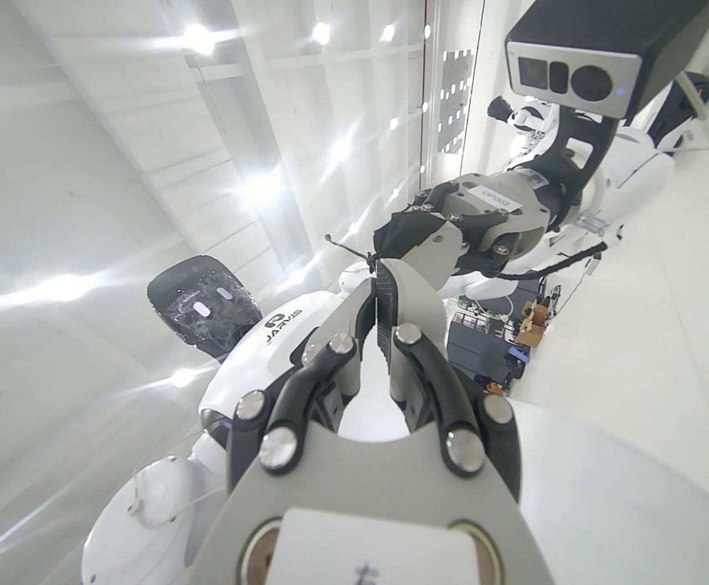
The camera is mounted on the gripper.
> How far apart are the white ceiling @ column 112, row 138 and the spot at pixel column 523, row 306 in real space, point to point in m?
6.17
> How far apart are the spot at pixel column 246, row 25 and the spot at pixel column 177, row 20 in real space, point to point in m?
0.84
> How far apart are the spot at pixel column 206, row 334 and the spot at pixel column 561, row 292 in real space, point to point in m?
4.66
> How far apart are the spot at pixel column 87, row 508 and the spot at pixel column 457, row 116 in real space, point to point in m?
9.95
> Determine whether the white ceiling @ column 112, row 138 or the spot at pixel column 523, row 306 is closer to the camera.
white ceiling @ column 112, row 138
